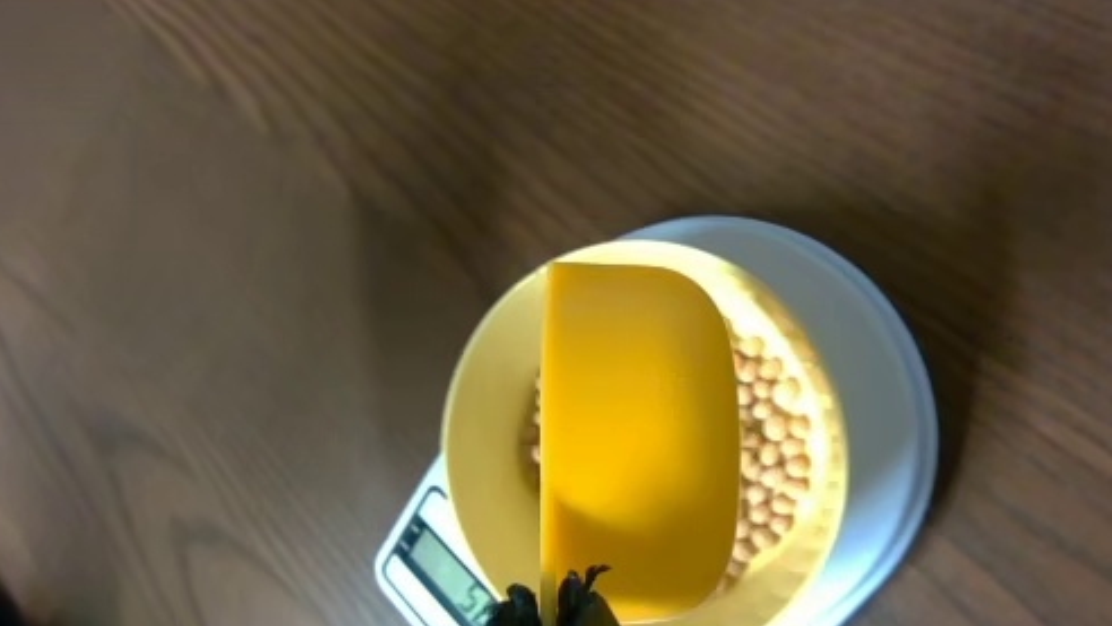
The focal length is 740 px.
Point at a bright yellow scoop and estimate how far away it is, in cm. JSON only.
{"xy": [638, 378], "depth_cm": 11.9}
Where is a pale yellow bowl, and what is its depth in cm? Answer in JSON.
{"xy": [493, 385], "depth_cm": 24.2}
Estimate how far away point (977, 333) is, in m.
0.237
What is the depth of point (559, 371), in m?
0.118
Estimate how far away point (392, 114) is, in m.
0.354
